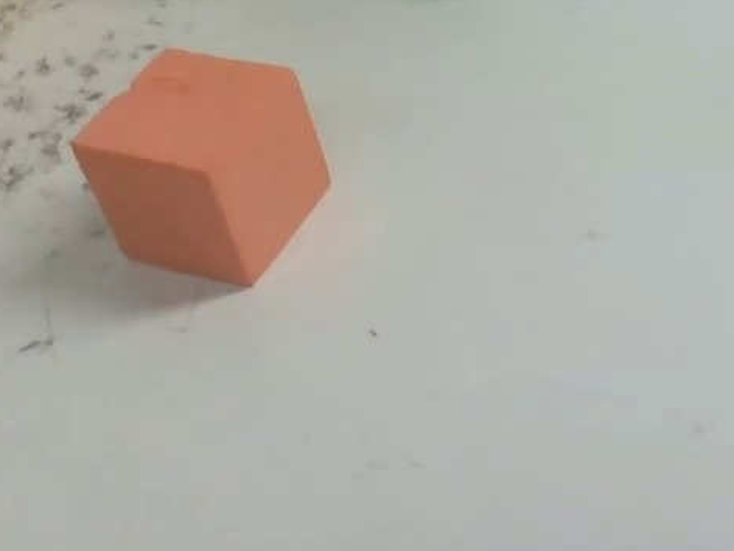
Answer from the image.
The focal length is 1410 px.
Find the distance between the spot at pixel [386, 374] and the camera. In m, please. 0.296 metres
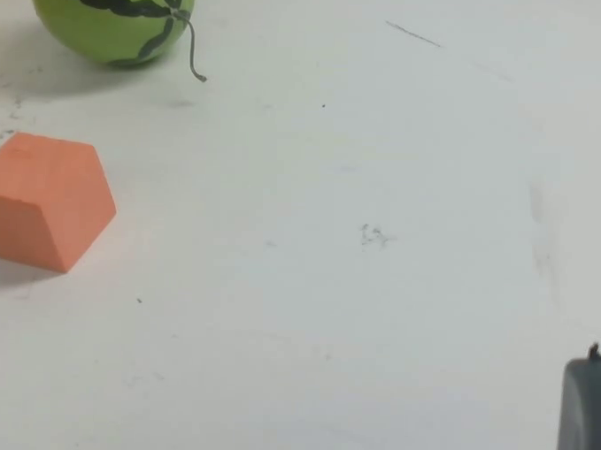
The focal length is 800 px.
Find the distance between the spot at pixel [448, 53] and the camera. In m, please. 0.398 metres
